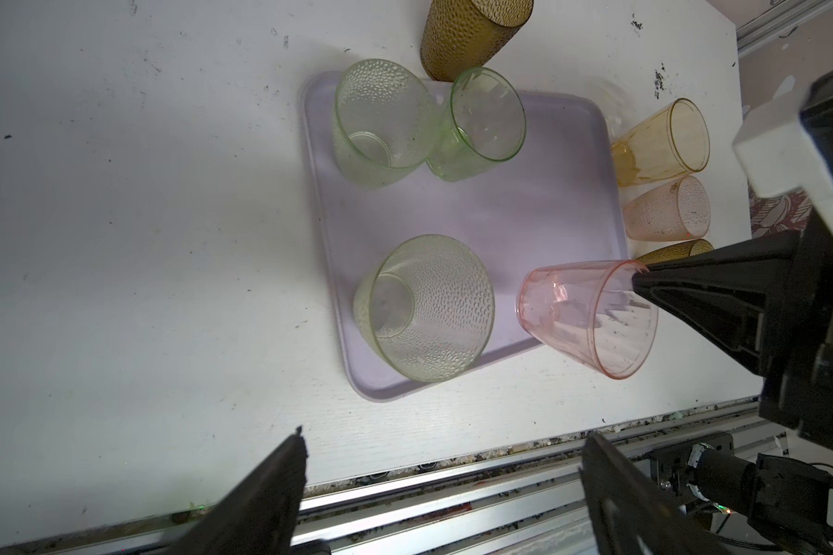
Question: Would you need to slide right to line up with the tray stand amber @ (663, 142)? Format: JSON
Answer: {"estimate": true}

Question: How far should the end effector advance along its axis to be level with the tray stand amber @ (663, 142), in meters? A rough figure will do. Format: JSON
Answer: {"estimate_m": 0.32}

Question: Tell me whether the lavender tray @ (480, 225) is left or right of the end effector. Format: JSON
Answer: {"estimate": "right"}

